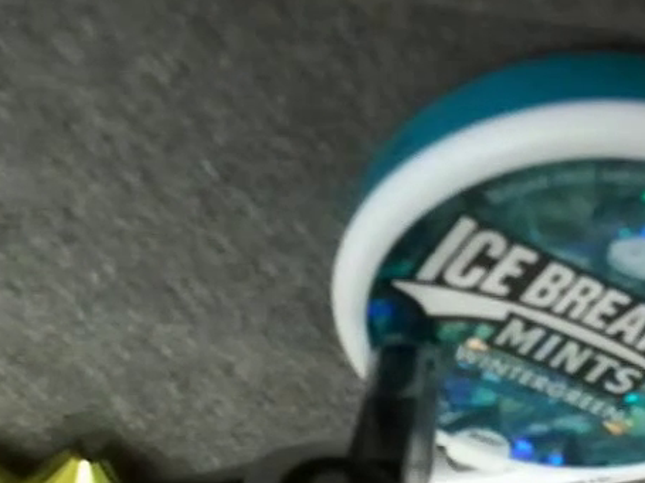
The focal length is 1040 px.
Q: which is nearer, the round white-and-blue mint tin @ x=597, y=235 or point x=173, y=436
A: the round white-and-blue mint tin @ x=597, y=235
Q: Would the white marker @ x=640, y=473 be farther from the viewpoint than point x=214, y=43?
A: Yep.
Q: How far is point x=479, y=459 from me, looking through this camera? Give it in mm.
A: Close to 179 millimeters.
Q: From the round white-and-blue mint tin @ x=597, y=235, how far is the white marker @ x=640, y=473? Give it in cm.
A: Looks like 6.7 centimeters.
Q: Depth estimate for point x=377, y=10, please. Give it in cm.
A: The camera is 14.0 centimeters from point x=377, y=10.
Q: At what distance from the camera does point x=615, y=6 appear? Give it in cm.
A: I'd estimate 13.3 centimeters.
